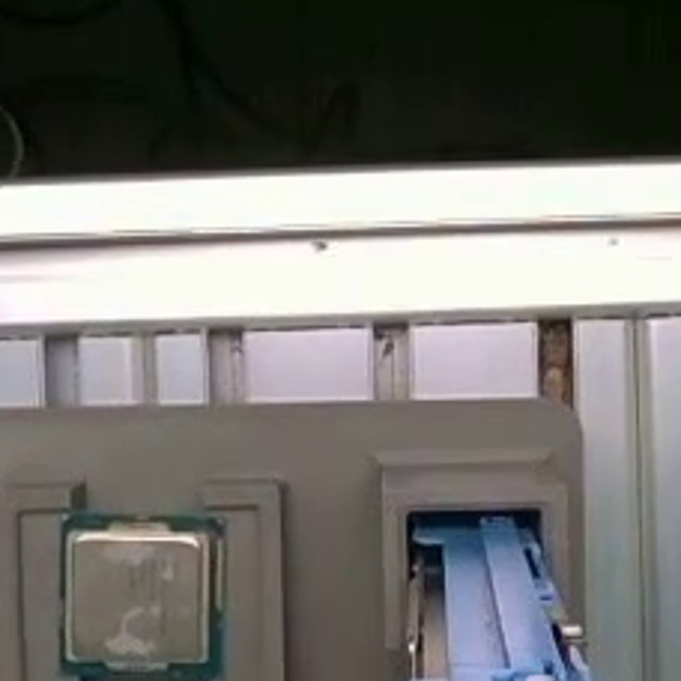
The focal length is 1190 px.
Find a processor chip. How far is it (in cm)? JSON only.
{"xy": [138, 574], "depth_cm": 26.7}
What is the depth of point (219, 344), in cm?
28.8
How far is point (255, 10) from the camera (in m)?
1.116
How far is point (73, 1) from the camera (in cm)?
111.4
